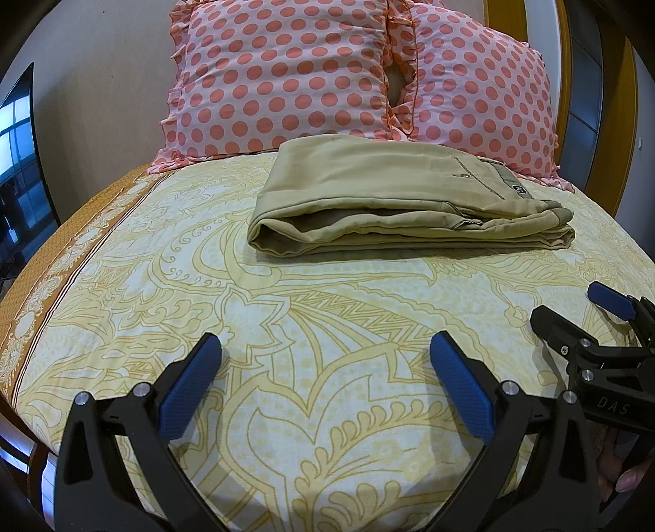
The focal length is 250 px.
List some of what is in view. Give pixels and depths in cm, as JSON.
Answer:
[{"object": "yellow patterned bedsheet", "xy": [287, 348], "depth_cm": 11.7}, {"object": "pants", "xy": [393, 197], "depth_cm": 16.7}]

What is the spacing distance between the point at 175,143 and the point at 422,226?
0.532 metres

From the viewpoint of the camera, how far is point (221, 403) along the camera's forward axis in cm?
9.2

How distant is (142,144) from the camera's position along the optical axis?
1.547ft

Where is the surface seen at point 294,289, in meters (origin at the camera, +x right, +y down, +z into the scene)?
(-0.019, 0.013, 0.148)

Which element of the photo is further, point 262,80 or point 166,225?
point 262,80

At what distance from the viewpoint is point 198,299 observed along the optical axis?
0.140m

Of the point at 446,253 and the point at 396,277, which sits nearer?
the point at 396,277

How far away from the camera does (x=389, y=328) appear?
0.411ft

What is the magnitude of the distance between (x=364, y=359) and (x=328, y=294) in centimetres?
4.6

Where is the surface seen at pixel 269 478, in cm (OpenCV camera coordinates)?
(-2.1, 8.0, 6.8)

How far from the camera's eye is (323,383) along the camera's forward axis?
0.103m

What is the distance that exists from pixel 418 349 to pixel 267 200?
0.146 metres

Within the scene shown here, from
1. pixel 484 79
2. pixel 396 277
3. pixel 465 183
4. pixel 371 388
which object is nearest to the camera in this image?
pixel 371 388

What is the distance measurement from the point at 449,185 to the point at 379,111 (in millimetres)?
261

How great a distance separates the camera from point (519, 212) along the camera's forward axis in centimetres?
18.1

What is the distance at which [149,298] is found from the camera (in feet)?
0.454

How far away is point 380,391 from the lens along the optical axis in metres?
0.099
